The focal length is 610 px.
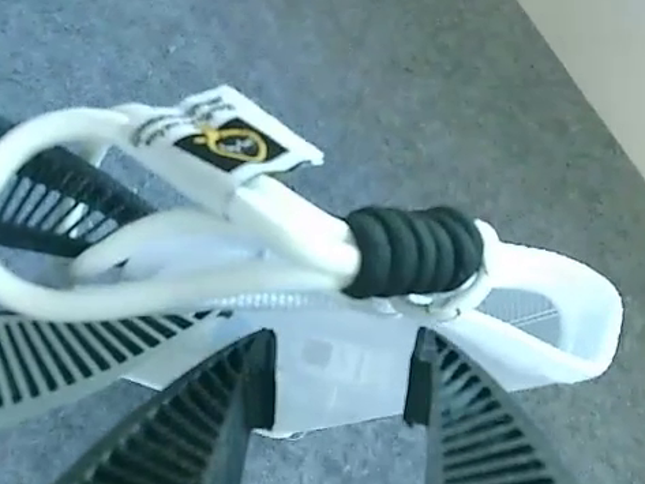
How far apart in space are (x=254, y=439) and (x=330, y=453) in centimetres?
4.1

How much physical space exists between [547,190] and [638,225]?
7.8 cm

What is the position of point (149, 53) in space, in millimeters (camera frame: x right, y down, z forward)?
(-116, -126, 409)

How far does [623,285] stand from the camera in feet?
1.436

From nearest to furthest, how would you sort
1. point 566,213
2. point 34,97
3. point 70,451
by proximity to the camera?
1. point 70,451
2. point 34,97
3. point 566,213

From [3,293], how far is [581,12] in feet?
1.678

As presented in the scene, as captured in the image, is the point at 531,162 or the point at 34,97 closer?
the point at 34,97

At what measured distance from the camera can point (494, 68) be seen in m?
0.500

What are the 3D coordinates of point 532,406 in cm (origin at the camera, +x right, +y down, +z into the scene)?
(12.6, 9.9, 37.3)

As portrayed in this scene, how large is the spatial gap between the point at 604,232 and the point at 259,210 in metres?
0.396

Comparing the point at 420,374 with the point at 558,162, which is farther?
the point at 558,162

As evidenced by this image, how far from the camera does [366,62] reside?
0.462 metres

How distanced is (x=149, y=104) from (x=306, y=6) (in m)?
0.157

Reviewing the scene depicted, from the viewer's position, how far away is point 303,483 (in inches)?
12.43

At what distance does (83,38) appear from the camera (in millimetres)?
399

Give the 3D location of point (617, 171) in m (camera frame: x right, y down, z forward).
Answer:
(0.233, -0.056, 0.489)

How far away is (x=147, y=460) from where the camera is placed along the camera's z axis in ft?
0.290

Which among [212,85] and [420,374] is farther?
[212,85]

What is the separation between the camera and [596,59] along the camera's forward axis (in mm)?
507

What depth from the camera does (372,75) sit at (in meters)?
0.457

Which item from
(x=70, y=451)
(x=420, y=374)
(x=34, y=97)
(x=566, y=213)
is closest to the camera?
(x=420, y=374)

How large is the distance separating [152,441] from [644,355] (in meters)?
0.405

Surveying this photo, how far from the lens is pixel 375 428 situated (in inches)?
13.33
